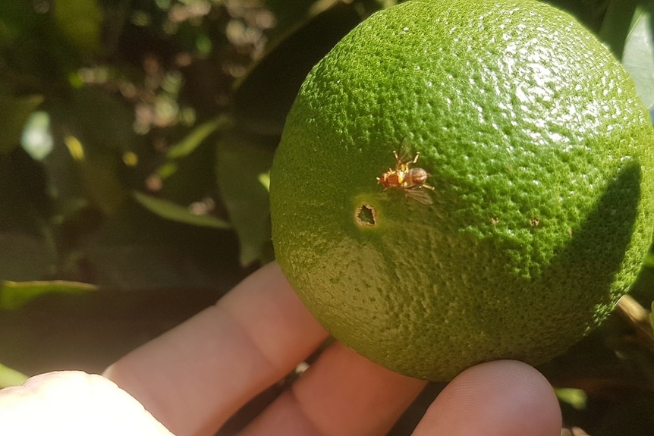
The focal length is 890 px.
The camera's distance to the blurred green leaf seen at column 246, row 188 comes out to 16 cm.
